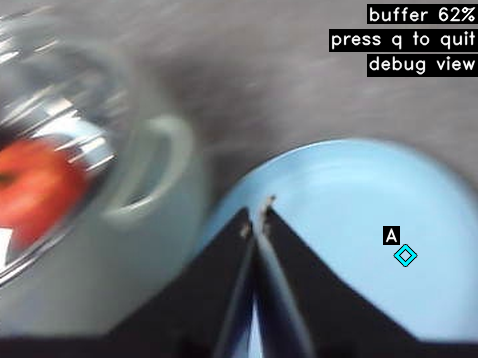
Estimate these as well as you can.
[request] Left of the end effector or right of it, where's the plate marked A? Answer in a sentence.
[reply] Horizontally, the plate marked A is offset from the gripper to the right.
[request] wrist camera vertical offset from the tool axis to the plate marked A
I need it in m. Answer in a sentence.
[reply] In the gripper's frame, the plate marked A sits relative to its pointing line, up or down, at 0.162 meters down.
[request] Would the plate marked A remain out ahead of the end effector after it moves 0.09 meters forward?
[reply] yep
